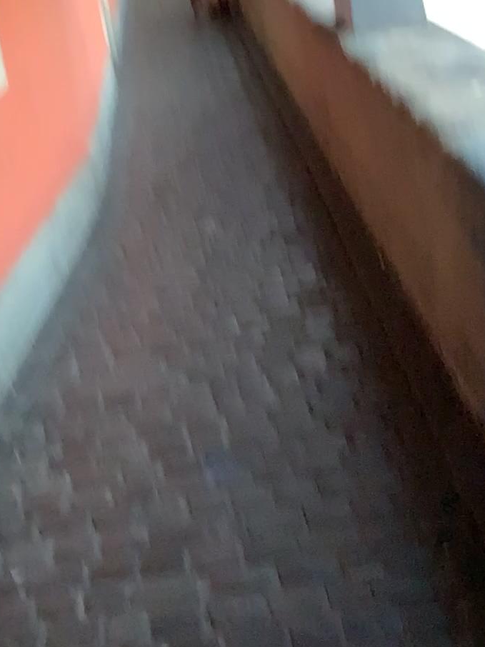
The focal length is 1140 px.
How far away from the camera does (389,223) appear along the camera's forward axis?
3.34 meters

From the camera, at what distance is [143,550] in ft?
7.77

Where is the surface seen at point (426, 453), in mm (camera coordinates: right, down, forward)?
(406, 285, 2572)

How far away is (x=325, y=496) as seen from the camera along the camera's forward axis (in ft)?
8.11

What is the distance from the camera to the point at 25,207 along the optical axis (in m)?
3.68

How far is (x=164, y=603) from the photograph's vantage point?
7.22 feet

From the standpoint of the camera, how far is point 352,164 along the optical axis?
3.86m

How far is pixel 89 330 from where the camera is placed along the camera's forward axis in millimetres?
3468

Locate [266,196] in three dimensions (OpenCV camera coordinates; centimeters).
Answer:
(10, -50, 448)

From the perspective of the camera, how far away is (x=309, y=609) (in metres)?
2.14

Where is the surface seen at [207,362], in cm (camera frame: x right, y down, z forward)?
(-10, 11, 317)

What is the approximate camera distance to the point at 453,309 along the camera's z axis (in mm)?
2731
